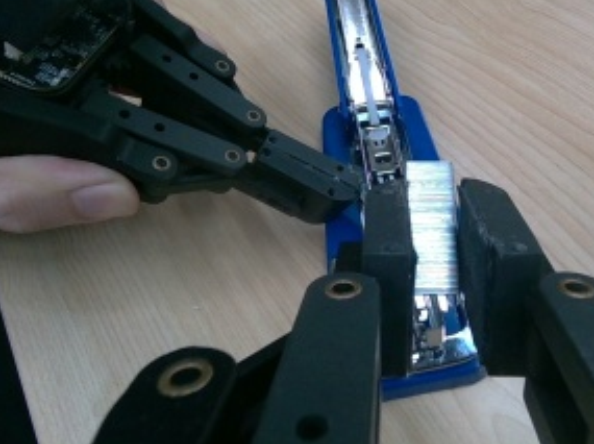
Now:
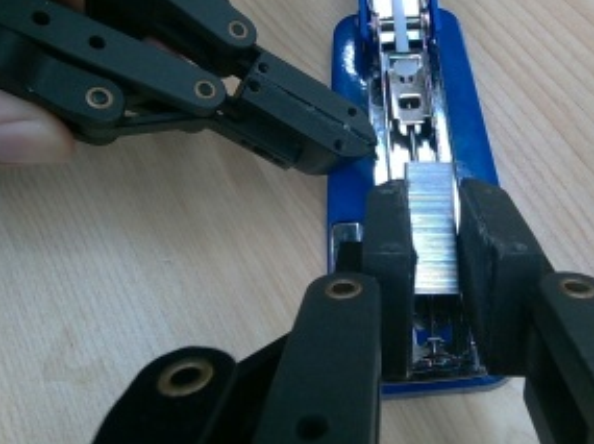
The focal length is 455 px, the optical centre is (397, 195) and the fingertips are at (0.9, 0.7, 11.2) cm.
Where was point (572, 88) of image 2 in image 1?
[513, 143]
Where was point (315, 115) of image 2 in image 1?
[312, 171]
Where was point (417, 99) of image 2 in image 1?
[389, 155]
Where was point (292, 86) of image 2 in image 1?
[294, 152]
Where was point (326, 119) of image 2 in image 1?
[320, 174]
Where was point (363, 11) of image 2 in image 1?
[343, 100]
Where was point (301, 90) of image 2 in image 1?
[300, 154]
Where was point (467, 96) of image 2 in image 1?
[430, 155]
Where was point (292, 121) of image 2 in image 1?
[295, 175]
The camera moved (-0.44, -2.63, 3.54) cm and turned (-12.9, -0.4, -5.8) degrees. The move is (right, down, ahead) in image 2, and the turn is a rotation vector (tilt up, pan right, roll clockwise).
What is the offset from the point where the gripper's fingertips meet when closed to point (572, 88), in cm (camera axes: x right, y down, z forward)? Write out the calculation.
Same point in image 1: (513, 143)
Lens distortion: small
Corrected for the turn = (513, 143) rotated by (12.9, 0.4, 5.8) degrees = (533, 48)
Parallax in y = 48 - 88 = -40 px
Pixels from centre = 48 - 195 = -147 px
Depth = (focal length * move down - pixels from centre * move ahead) / parallax = (455 * (-2.63) - (-147) * 3.54) / (-40) = (-1196.65 - (-520.38)) / (-40) = -676.27 / (-40) = 16.9 cm
Right of the camera = (x - centre x) * depth / focal length = (572 - 397) * 16.9 / 455 = 6.5 cm
Down from the camera = (y - centre y) * depth / focal length = (88 - 195) * 16.9 / 455 = -4.0 cm
Offset = (right, down, depth) - fingertips = (6.5, -4.0, 16.9) - (0.9, 0.7, 11.2) = (5.6, -4.7, 5.7) cm
Between the fingers? no
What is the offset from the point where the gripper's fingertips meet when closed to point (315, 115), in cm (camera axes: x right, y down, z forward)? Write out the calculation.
Same point in image 1: (312, 171)
Lens distortion: small
Corrected for the turn = (312, 171) rotated by (12.9, 0.4, 5.8) degrees = (320, 57)
Parallax in y = 57 - 115 = -58 px
Pixels from centre = 57 - 195 = -138 px
Depth = (focal length * move down - pixels from centre * move ahead) / parallax = (455 * (-2.63) - (-138) * 3.54) / (-58) = (-1196.65 - (-488.52)) / (-58) = -708.13 / (-58) = 12.2 cm
Right of the camera = (x - centre x) * depth / focal length = (315 - 397) * 12.2 / 455 = -2.2 cm
Down from the camera = (y - centre y) * depth / focal length = (115 - 195) * 12.2 / 455 = -2.1 cm
Offset = (right, down, depth) - fingertips = (-2.2, -2.1, 12.2) - (0.9, 0.7, 11.2) = (-3.1, -2.8, 1.0) cm
Between the fingers? no
